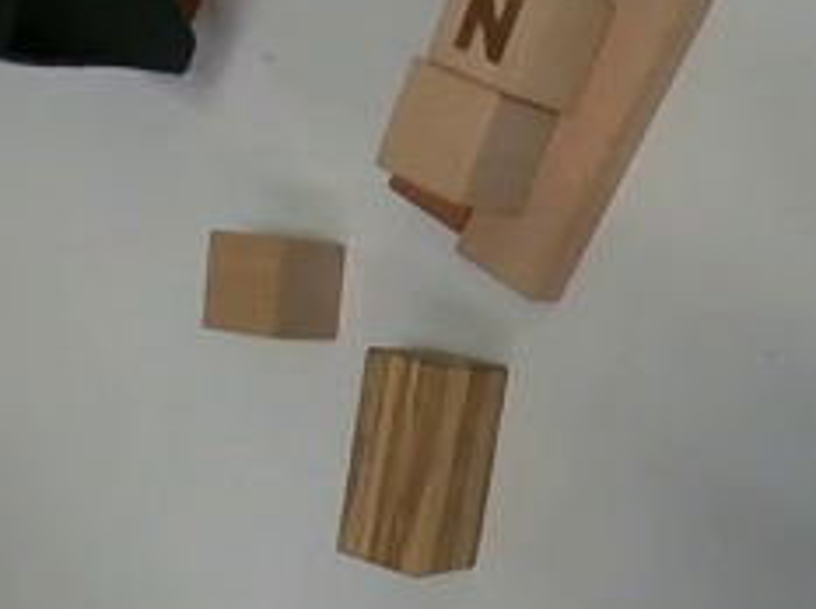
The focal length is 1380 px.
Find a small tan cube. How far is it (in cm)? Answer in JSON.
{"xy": [274, 285], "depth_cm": 40.1}
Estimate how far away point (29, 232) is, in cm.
50.3
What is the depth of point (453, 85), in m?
0.34
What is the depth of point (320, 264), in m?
0.41
